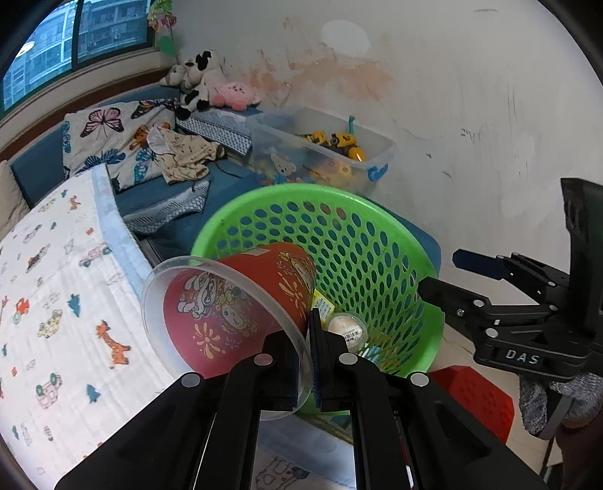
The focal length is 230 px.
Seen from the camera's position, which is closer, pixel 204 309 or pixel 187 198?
pixel 204 309

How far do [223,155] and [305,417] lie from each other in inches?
38.92

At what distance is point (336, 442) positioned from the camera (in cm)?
12.5

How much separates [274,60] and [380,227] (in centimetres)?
92.4

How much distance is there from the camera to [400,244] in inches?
11.27

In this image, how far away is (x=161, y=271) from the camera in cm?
9.8

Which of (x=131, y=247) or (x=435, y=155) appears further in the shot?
(x=435, y=155)

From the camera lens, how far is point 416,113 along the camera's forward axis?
0.579 meters

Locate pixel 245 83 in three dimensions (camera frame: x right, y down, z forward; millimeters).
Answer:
(-265, -834, 866)

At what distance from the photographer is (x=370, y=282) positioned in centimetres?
34.5

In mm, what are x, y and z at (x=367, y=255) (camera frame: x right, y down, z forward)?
(98, -2, 332)

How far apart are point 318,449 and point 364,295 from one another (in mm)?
266

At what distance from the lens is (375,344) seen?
0.992 feet

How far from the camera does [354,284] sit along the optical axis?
372mm

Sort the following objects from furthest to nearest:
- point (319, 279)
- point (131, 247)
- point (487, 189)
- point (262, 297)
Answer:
1. point (487, 189)
2. point (319, 279)
3. point (131, 247)
4. point (262, 297)

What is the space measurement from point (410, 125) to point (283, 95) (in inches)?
21.41

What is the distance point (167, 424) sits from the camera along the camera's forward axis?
4.4cm
